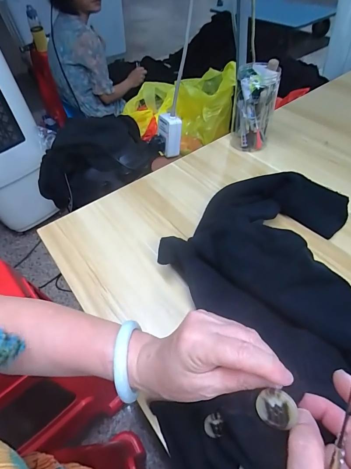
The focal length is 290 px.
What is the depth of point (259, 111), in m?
0.568
